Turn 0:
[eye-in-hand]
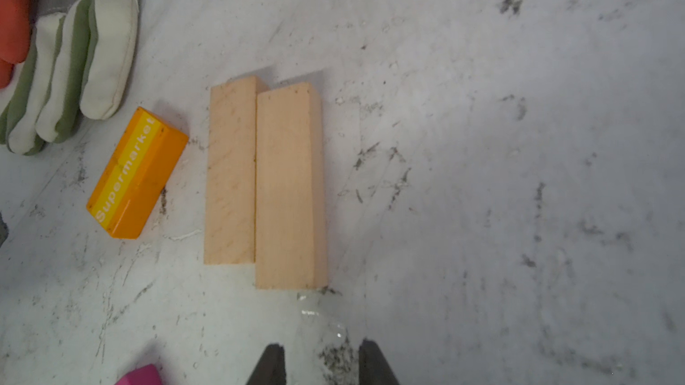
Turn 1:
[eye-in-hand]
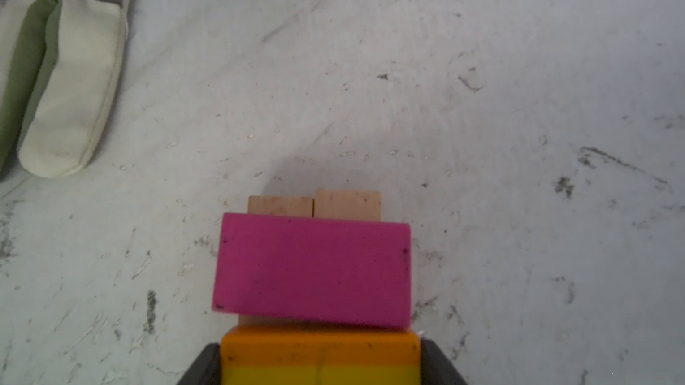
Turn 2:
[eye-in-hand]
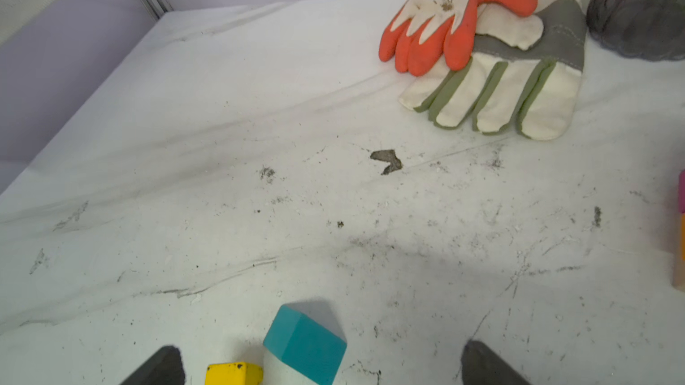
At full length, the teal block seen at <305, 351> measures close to 5cm.
